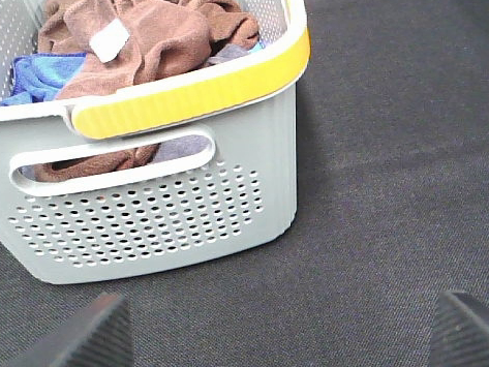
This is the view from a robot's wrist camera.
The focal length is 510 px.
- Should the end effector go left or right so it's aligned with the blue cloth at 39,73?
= left
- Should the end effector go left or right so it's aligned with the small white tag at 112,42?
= left
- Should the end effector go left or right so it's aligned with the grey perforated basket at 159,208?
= left
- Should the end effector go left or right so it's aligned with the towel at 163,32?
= left
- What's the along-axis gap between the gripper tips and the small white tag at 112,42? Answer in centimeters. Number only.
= 35.9
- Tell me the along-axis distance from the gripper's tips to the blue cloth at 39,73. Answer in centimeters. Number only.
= 38.4
